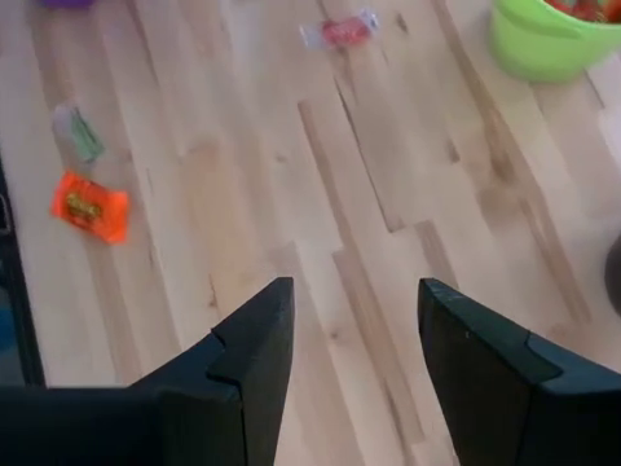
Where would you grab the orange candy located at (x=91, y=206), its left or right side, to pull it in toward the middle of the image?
right
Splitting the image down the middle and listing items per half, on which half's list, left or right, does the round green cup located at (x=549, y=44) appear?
right
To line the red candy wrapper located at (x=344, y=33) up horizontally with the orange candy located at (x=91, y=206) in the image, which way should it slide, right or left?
left
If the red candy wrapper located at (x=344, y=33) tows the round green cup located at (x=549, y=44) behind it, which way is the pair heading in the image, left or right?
left
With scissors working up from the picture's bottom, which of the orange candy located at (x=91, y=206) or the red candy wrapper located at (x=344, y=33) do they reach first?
the orange candy
